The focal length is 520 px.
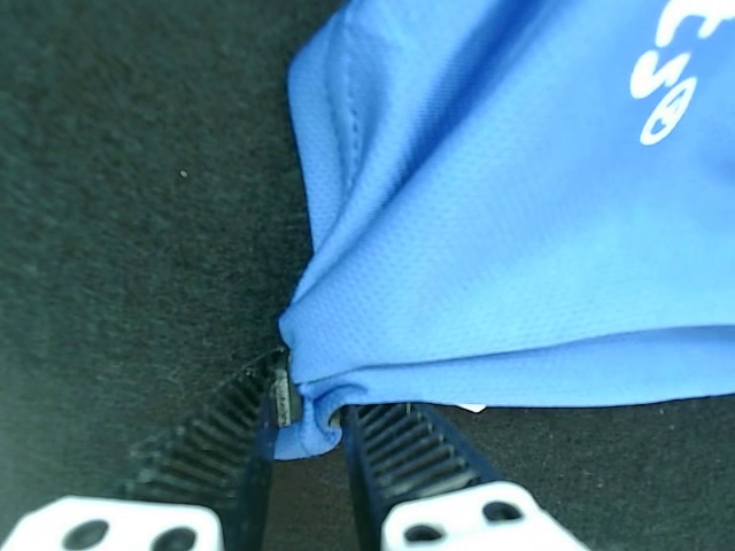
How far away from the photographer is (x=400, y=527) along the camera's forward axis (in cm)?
7.3

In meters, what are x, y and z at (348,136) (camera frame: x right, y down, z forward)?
(-0.001, -0.027, 0.108)

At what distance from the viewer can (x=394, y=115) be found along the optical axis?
106 millimetres

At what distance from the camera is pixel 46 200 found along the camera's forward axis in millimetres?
109

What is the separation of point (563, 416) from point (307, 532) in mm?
88

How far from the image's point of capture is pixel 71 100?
0.10 metres

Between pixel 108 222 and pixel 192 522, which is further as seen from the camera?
pixel 108 222

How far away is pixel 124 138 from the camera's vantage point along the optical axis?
0.10 metres

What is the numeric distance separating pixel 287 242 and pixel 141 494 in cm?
5.8

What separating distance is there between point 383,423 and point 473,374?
0.03 metres

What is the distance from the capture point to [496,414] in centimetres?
16.3

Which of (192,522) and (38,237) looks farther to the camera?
(38,237)

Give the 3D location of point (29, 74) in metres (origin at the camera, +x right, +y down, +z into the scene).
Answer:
(-0.061, -0.036, 0.098)

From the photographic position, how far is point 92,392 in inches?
5.20

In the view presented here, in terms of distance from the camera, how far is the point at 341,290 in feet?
0.36

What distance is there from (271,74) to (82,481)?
12.4cm
